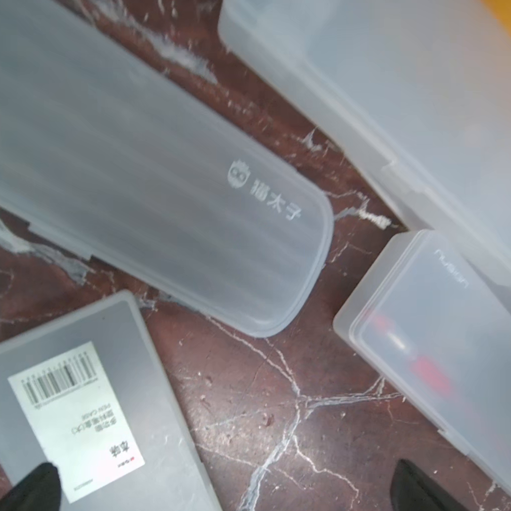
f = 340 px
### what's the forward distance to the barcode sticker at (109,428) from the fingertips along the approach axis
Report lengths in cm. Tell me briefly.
That'd be 4.0 cm.

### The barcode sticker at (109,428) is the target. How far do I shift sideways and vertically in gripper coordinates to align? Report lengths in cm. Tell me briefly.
You'd move 4.9 cm to the left and 2.8 cm down.

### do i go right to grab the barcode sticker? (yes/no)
No.

